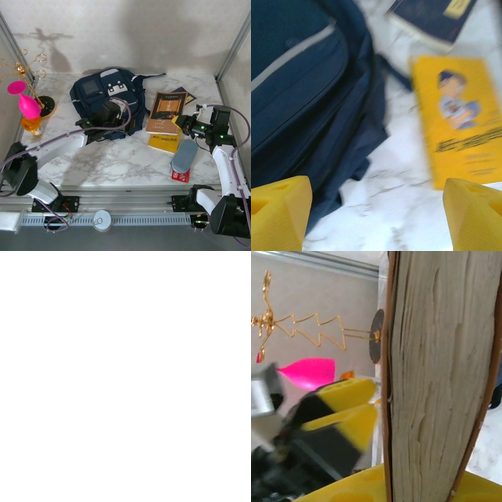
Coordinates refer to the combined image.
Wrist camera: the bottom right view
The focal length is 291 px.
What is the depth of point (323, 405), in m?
0.32
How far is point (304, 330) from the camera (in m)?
0.85
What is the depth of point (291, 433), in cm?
25.2
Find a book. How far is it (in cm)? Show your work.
Position in the image: (446, 358)
Edges: (382, 360), (497, 368)
Apparent size = √((497 - 382)² + (368 - 360)²) = 115 px
Real size ≈ 2.2 cm
Depth = focal length · real size / apparent size = 291 · 2.2 / 115 = 5.6 cm
